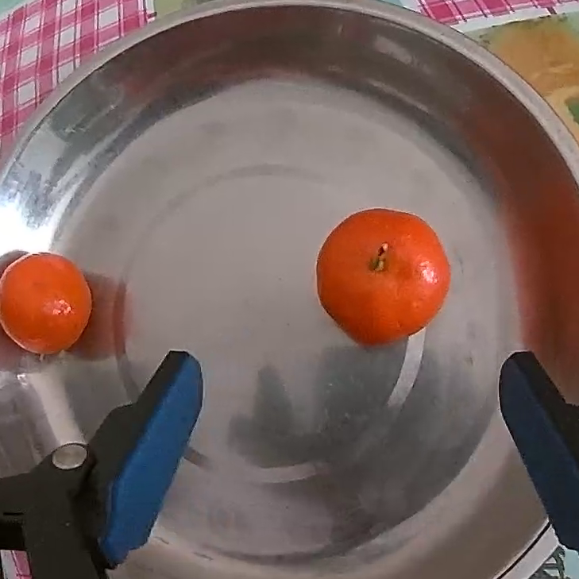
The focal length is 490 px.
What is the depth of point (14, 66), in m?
0.21
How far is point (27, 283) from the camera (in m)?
0.14
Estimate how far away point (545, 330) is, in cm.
15.0
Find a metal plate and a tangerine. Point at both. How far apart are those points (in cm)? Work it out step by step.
Metal plate: pixel (351, 507), depth ≈ 14.5 cm
Tangerine: pixel (382, 272), depth ≈ 13.4 cm
Gap across the image ≈ 8.2 cm
Depth gap = 14.5 − 13.4 = 1.1 cm
Total distance = √(gap across the image² + depth gap²) = √(8.2² + 1.1²) = 8.3 cm
